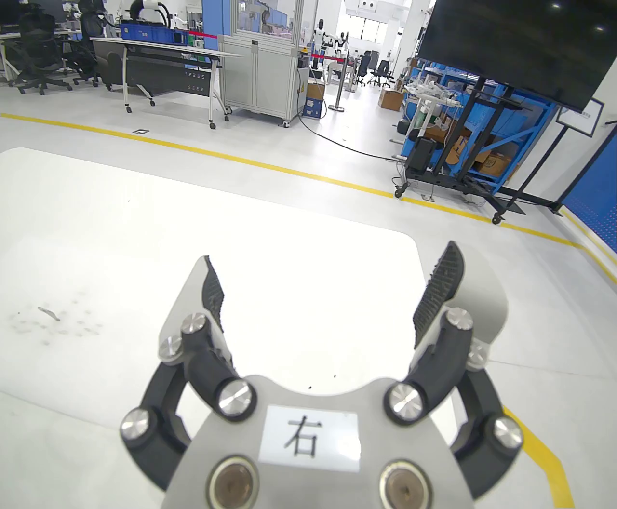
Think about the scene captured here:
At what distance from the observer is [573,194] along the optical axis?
231.3cm

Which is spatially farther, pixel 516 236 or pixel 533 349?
pixel 516 236

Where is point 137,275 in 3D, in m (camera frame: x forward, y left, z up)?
(0.311, 0.247, -0.050)

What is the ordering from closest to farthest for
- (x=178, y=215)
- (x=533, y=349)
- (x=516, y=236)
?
1. (x=178, y=215)
2. (x=533, y=349)
3. (x=516, y=236)

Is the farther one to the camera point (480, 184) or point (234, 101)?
point (234, 101)

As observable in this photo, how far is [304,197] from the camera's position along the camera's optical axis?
179.2 cm

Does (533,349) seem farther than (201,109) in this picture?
No

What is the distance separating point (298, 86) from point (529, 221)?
295.5cm

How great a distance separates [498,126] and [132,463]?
294.5 cm

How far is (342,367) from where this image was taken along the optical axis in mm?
275

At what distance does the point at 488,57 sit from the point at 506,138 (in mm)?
908

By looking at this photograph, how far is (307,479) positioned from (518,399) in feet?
4.586

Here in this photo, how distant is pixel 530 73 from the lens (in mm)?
1512

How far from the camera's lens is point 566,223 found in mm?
2152

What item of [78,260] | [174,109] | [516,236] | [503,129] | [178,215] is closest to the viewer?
[78,260]

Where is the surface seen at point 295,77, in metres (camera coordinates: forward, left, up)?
(2.753, 0.224, 1.939)

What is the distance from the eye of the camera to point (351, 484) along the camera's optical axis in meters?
0.041

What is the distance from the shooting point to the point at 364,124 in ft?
11.424

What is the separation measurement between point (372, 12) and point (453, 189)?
4929 mm

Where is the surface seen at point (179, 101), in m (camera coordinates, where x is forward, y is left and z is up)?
(2.801, 1.687, 1.715)

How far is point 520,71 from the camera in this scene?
4.971ft

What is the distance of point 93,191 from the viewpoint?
41.3cm

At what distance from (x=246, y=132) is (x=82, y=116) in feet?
5.504
